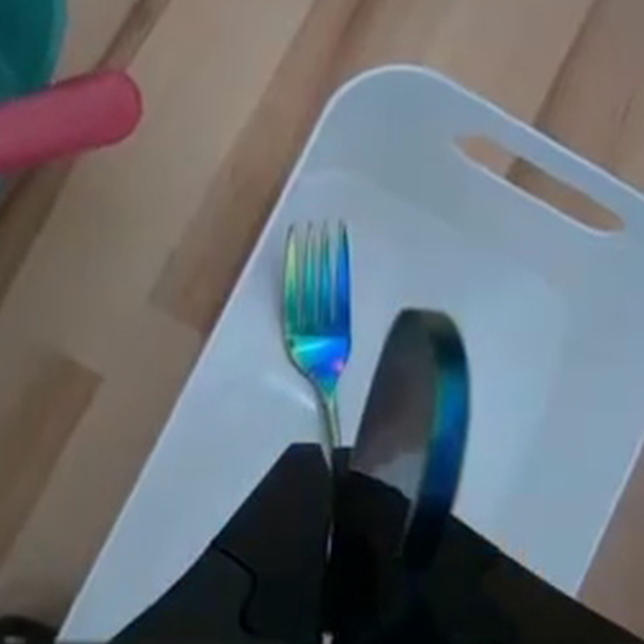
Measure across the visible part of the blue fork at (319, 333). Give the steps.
Physical size ~ 2.3 cm
Endpoints: (283, 333), (350, 333)
Size in the image = 350 - 283 = 67 px
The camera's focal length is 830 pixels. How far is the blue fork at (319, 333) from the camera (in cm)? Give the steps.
Distance from the camera = focal length * physical size / size in the image = 830 * 2.3 / 67 = 28.5 cm
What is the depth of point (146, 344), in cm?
28.4
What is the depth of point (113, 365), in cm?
28.2
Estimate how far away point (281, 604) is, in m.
0.06
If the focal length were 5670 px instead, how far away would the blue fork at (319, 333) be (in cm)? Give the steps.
Distance from the camera = focal length * physical size / size in the image = 5670 * 2.3 / 67 = 194.6 cm
